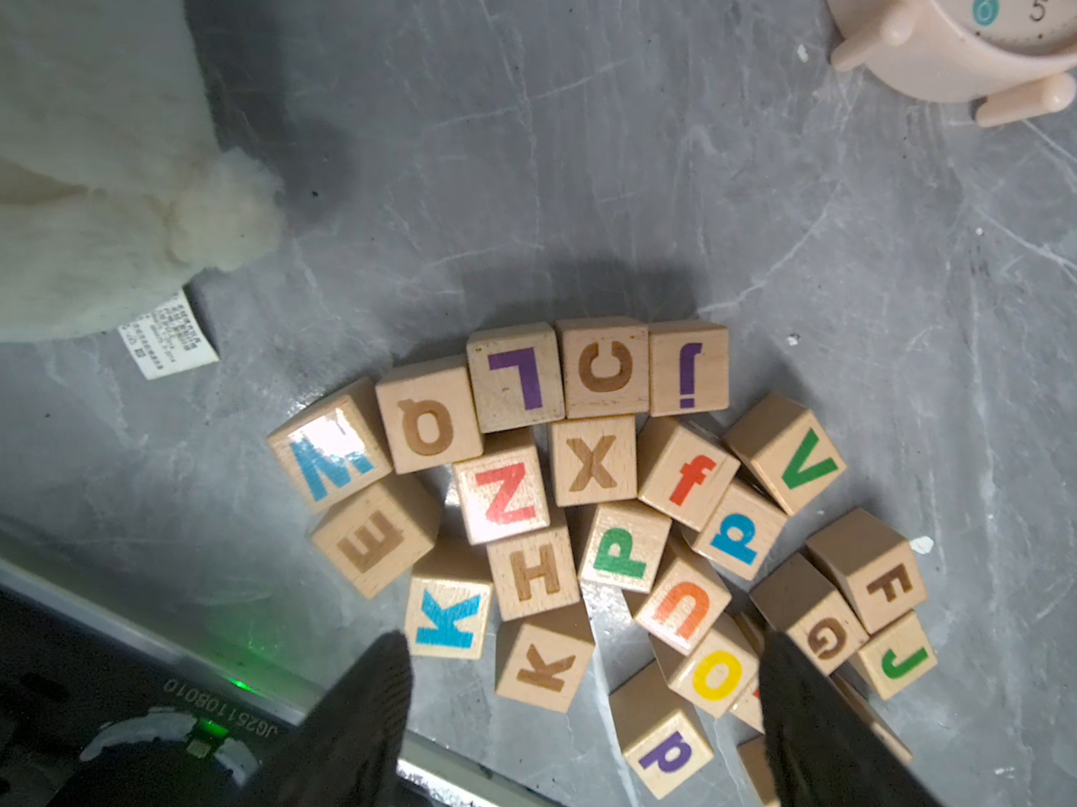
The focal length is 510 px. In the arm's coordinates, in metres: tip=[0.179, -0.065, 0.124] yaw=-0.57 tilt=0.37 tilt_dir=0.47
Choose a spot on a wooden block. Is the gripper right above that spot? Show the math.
Wooden block: pixel (777, 439)
Spot straight below the gripper: (546, 485)
Offset right in the image: about 0.086 m
Offset up in the image: about 0.010 m
Image right, in the arm's axes = (cos(yaw), sin(yaw)) = (cos(-0.57), sin(-0.57)) = (0.842, -0.540)
Image up, in the arm's axes = (-sin(yaw), cos(yaw)) = (0.540, 0.842)
Move = offset right * image right + offset up * image up = 0.086 * (0.842, -0.540) + 0.010 * (0.540, 0.842) = (0.078, -0.038) m
New position = tip + move = (0.179, -0.065) + (0.078, -0.038) = (0.257, -0.103) m
Length of the move = sqrt(0.078^2 + (-0.038)^2) = 0.087 m
Lined up (within 0.02 m)? 0.087 >= 0.02, so no
